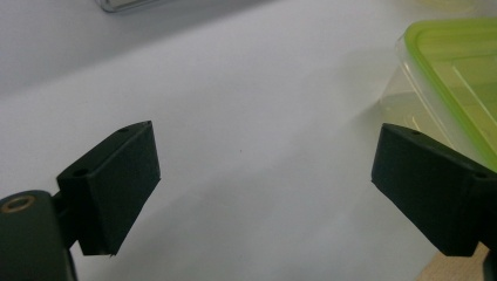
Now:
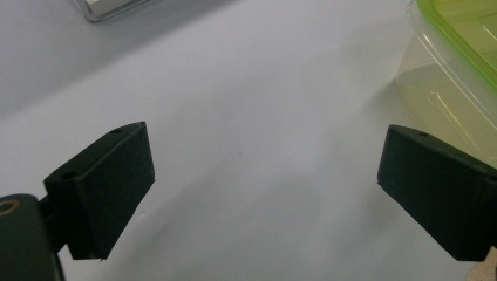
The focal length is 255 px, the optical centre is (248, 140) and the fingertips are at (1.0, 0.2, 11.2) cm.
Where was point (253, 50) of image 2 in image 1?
[258, 58]
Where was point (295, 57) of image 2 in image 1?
[295, 70]
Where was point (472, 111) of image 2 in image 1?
[440, 136]
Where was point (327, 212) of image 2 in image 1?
[319, 210]
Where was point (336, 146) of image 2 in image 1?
[327, 154]
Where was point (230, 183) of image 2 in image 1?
[230, 179]
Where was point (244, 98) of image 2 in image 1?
[246, 101]
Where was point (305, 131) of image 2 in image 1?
[300, 137]
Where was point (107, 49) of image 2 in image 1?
[120, 40]
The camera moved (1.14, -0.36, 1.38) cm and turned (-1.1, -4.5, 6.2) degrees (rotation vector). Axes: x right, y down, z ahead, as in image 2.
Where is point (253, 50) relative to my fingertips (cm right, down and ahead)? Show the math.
In image 1: (258, 58)
Lens distortion: small
With the camera's turn undone = (258, 58) rotated by (1.1, 4.5, -6.2) degrees = (269, 50)
Parallax in x = 269 - 253 = 16 px
Pixels from centre = 269 - 248 = 21 px
Depth = (focal length × move right - pixels from centre × move ahead) / parallax = (255 × 1.14 - 21 × 1.38) / 16 = (290.7 - 28.98) / 16 = 261.72 / 16 = 16.4 cm
Right of the camera = (x - centre x) × depth / focal length = (253 - 248) × 16.4 / 255 = 0.3 cm
Down from the camera = (y - centre y) × depth / focal length = (50 - 140) × 16.4 / 255 = -5.8 cm
From the fingertips = (right, down, depth) - fingertips = (0.3, -5.8, 16.4) - (1.0, 0.2, 11.2) = (-0.7, -6.0, 5.2) cm
Between the fingers? no
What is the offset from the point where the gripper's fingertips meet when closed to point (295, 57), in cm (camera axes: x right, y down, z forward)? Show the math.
In image 1: (295, 70)
Lens distortion: small
With the camera's turn undone = (295, 70) rotated by (1.1, 4.5, -6.2) degrees = (308, 58)
Parallax in x = 308 - 295 = 13 px
Pixels from centre = 308 - 248 = 60 px
Depth = (focal length × move right - pixels from centre × move ahead) / parallax = (255 × 1.14 - 60 × 1.38) / 13 = (290.7 - 82.8) / 13 = 207.9 / 13 = 16.0 cm
Right of the camera = (x - centre x) × depth / focal length = (295 - 248) × 16.0 / 255 = 2.9 cm
Down from the camera = (y - centre y) × depth / focal length = (57 - 140) × 16.0 / 255 = -5.2 cm
From the fingertips = (right, down, depth) - fingertips = (2.9, -5.2, 16.0) - (1.0, 0.2, 11.2) = (1.9, -5.4, 4.8) cm
Between the fingers? no
